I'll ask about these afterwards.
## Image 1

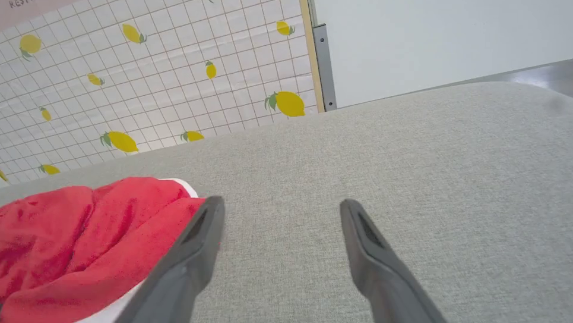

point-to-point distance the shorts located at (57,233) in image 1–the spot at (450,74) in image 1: 118.9 cm
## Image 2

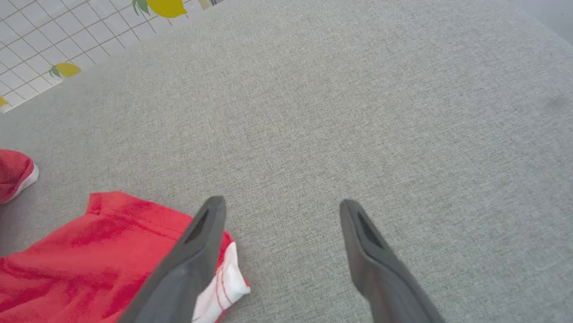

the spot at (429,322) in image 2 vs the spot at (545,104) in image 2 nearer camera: the spot at (429,322) in image 2
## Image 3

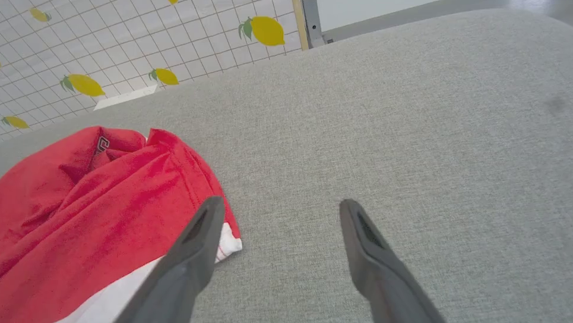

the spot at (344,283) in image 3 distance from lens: 16.7 cm
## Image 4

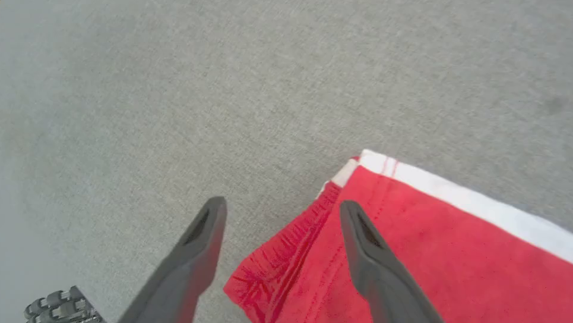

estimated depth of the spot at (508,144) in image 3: 21.1 cm
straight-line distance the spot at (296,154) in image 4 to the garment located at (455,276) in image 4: 11.7 cm
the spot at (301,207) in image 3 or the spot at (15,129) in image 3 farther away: the spot at (15,129) in image 3
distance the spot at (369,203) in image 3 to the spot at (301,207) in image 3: 4.5 cm
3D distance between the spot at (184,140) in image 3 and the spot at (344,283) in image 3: 20.1 cm
